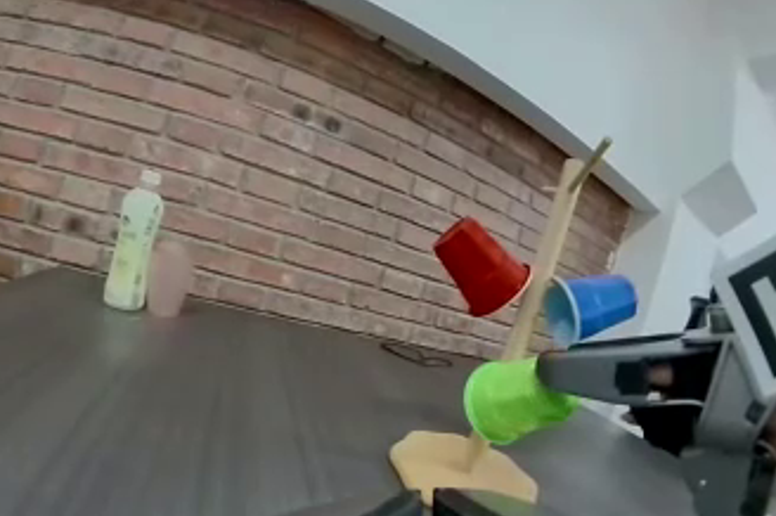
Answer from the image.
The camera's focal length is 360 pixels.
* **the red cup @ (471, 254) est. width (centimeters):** 5.5
